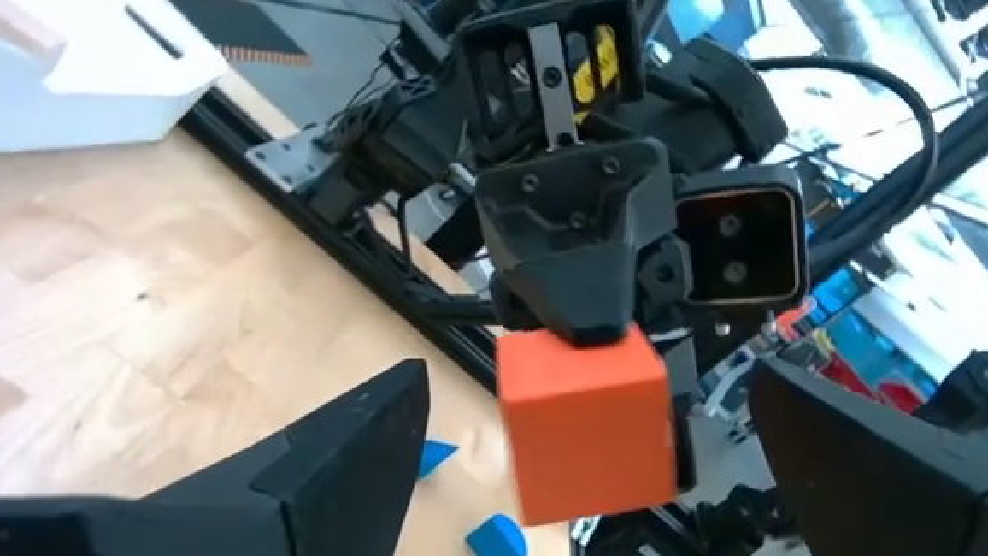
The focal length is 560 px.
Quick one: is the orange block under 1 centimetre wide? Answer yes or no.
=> no
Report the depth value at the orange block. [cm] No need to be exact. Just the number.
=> 10
